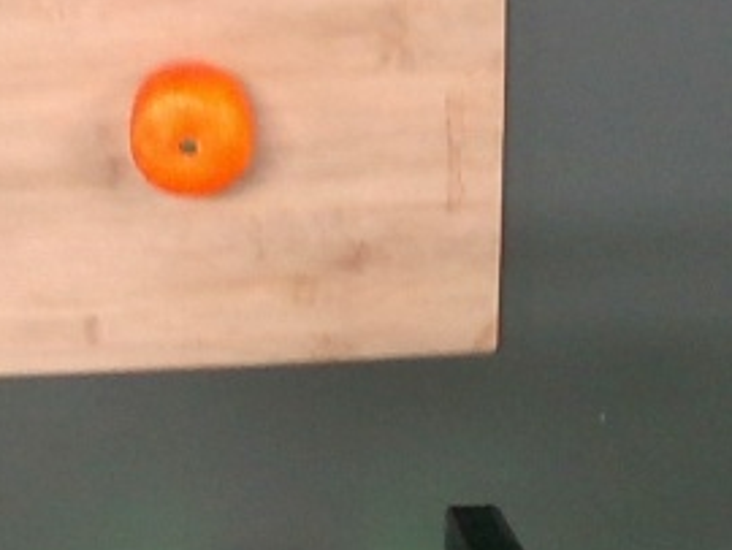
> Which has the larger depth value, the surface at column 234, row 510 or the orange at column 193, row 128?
Looking at the surface at column 234, row 510 and the orange at column 193, row 128, the one further back is the surface at column 234, row 510.
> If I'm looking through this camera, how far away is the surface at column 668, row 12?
In camera coordinates, the surface at column 668, row 12 has a depth of 58.8 cm.
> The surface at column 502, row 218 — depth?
From the viewpoint of this photo, the surface at column 502, row 218 is 61.5 cm away.
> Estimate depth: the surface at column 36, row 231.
From where the picture was taken, the surface at column 36, row 231 is about 56.8 cm away.
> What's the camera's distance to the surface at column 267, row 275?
The surface at column 267, row 275 lies at roughly 59.6 cm from the camera.
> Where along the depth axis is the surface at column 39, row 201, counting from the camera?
The surface at column 39, row 201 lies at roughly 56.2 cm from the camera.
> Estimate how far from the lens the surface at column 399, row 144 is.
The distance from the camera to the surface at column 399, row 144 is 57.8 cm.
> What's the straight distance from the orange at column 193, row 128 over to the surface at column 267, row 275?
The distance of the orange at column 193, row 128 from the surface at column 267, row 275 is about 12.0 cm.
